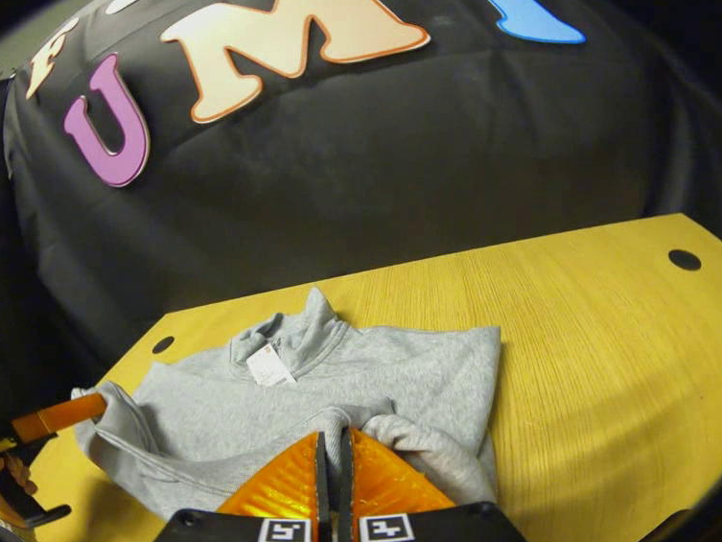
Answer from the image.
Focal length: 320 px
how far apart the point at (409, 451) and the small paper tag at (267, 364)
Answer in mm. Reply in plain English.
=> approx 235 mm
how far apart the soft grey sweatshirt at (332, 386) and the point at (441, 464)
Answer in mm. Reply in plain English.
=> approx 154 mm
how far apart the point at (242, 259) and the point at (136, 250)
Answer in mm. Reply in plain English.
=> approx 275 mm
